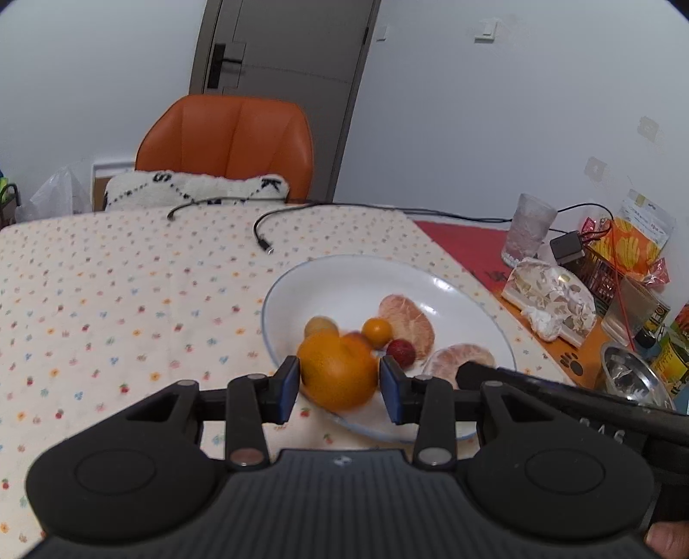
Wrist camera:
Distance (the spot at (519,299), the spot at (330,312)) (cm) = 26.7
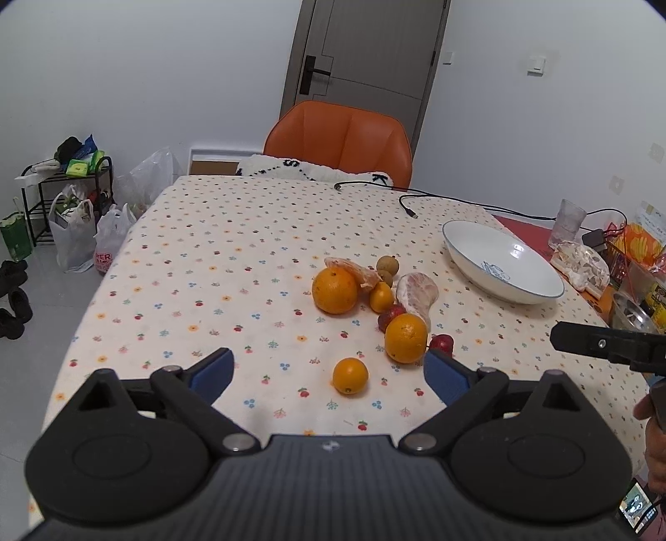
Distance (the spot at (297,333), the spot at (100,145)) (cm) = 187.0
